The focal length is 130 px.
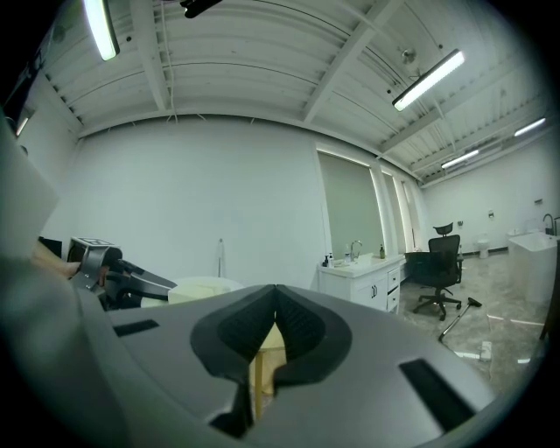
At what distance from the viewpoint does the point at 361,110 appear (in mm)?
1353

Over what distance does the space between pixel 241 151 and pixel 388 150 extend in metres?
2.545

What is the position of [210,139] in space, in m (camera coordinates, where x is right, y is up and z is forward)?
(-0.791, 0.944, 1.274)

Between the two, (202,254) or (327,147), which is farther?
(327,147)

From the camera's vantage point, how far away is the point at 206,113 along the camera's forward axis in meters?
1.205

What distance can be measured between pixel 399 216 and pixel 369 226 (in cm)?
113.4

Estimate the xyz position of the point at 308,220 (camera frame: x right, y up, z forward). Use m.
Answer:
(0.314, 0.019, 1.415)

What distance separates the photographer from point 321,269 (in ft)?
4.152

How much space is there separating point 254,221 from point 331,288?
3.177ft

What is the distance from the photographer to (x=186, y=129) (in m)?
1.210

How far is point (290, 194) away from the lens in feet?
4.634

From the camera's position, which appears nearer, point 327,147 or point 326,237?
point 326,237

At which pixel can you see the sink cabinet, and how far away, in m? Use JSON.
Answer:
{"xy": [360, 278], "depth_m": 0.942}

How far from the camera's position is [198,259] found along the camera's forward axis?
1.034m

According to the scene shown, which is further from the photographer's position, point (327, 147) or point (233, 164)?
point (327, 147)

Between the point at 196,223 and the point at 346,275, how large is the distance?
4.478ft

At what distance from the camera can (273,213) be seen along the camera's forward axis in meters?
1.314

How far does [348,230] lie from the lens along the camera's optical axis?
5.647ft
